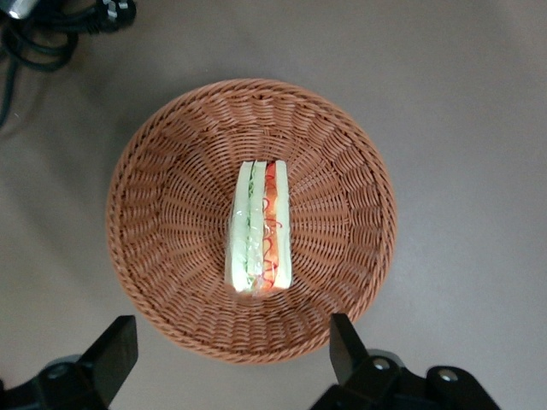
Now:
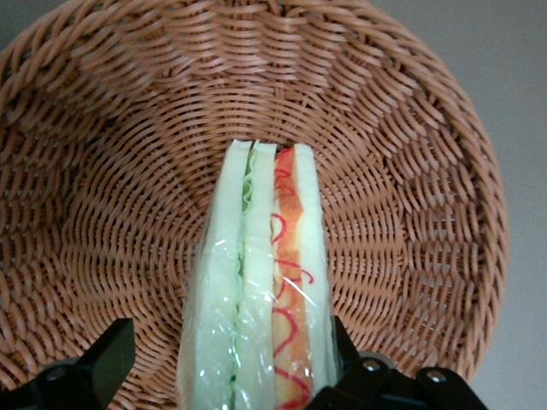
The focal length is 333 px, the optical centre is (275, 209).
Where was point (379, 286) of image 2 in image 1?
[335, 237]
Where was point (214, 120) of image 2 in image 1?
[233, 151]
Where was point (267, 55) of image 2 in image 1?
[257, 115]
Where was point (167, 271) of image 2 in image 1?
[214, 234]
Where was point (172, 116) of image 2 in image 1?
[210, 151]
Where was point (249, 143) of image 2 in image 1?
[252, 162]
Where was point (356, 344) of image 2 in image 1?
[325, 272]
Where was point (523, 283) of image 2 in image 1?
[432, 230]
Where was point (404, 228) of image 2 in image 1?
[347, 201]
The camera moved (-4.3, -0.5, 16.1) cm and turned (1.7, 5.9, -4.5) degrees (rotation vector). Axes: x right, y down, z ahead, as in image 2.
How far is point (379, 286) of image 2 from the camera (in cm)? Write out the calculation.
Same point in image 1: (335, 237)
Lens distortion: small
Corrected for the turn = (335, 237) rotated by (-1.7, -5.9, 4.5) degrees = (298, 250)
Disparity in x = 298 - 379 = -81 px
Pixels from centre = 298 - 275 = 23 px
Depth = (focal length * move right - pixels from centre * move ahead) / disparity = (333 * (-4.3) - 23 * 16.1) / (-81) = (-1431.9 - 370.3) / (-81) = -1802.2 / (-81) = 22.2 cm
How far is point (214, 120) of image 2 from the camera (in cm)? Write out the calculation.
Same point in image 1: (233, 151)
Lens distortion: small
Corrected for the turn = (233, 151) rotated by (-1.7, -5.9, 4.5) degrees = (202, 156)
Disparity in y = 156 - 120 = 36 px
Pixels from centre = 156 - 209 = -53 px
Depth = (focal length * move down - pixels from centre * move ahead) / disparity = (333 * (-0.5) - (-53) * 16.1) / 36 = (-166.5 - (-853.3)) / 36 = 686.8 / 36 = 19.1 cm
